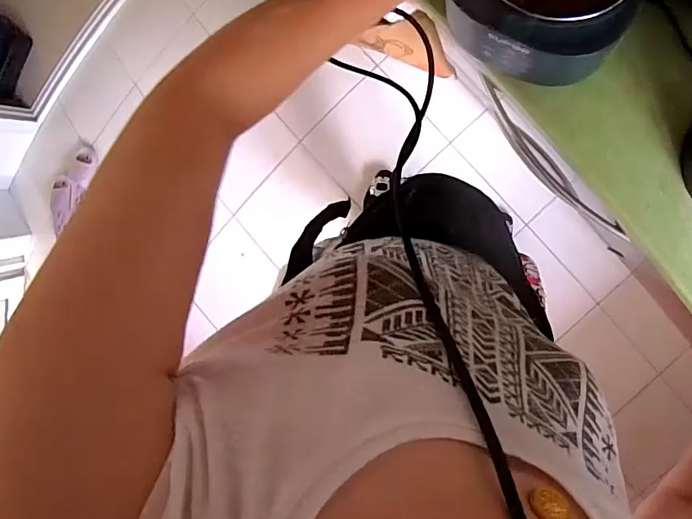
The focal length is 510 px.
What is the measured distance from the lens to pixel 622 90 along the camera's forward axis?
1.756ft

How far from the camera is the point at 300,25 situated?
0.985 feet

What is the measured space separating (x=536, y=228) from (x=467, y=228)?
2.793ft

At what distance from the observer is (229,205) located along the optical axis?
57.23 inches

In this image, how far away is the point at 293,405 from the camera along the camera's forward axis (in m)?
0.189

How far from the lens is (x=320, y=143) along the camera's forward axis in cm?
137.9

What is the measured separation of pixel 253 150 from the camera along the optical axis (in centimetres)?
134.5

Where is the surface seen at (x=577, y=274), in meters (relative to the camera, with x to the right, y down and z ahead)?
(0.614, 0.041, 1.242)

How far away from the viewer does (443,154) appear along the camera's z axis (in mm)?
1260

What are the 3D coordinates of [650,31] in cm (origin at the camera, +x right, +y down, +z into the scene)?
(36.6, -29.6, 50.3)

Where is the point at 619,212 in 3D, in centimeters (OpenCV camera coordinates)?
(33.6, -6.0, 55.6)

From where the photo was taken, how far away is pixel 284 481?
0.156 metres

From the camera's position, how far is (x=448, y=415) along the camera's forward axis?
207 millimetres
